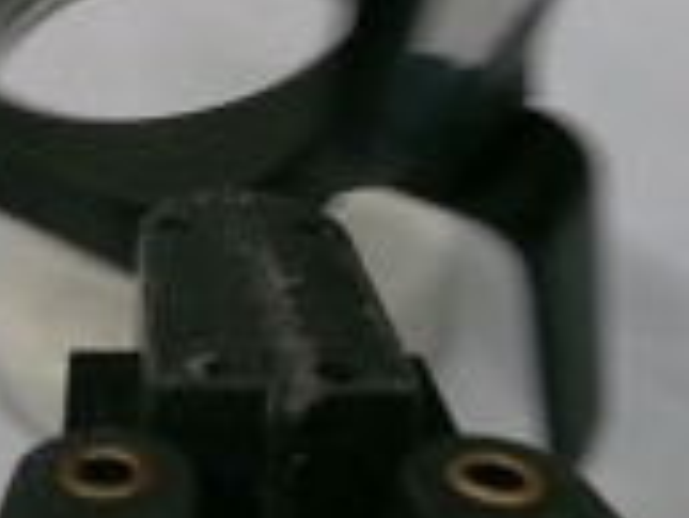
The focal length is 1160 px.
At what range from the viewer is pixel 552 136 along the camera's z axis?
0.496 ft

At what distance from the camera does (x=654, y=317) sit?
22.3cm

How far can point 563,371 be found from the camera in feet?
0.546

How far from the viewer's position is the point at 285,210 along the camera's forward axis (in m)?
0.114

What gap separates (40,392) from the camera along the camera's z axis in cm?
19.3

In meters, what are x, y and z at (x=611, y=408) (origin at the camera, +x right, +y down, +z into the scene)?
(0.044, 0.025, 0.211)

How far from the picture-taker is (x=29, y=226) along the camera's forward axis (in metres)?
0.152

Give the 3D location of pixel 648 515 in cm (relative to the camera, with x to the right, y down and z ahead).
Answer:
(4.6, 4.0, 19.7)

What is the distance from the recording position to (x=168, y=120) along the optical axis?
140 mm

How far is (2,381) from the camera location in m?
0.204

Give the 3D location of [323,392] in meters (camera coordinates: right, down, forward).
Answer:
(-0.002, 0.009, 0.079)

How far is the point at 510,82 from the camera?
140 millimetres
